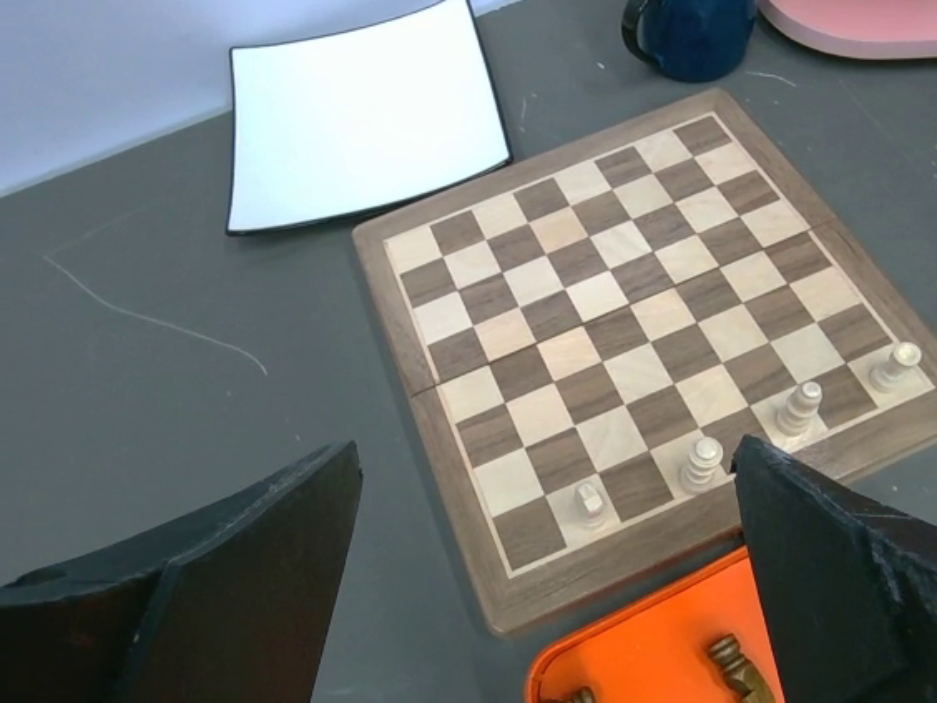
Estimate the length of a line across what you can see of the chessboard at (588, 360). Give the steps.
Physical size: about 28.7 cm
Edges: (420, 434), (855, 244)
Size in the image = sqrt((855 - 420)^2 + (434 - 244)^2) = 475 px
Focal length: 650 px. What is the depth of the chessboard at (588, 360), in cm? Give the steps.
Depth = focal length * physical size / size in the image = 650 * 28.7 / 475 = 39.3 cm
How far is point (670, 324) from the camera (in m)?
0.386
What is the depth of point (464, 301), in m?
0.410
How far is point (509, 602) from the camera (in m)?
0.325
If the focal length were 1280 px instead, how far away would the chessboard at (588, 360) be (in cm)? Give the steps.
Depth = focal length * physical size / size in the image = 1280 * 28.7 / 475 = 77.3 cm
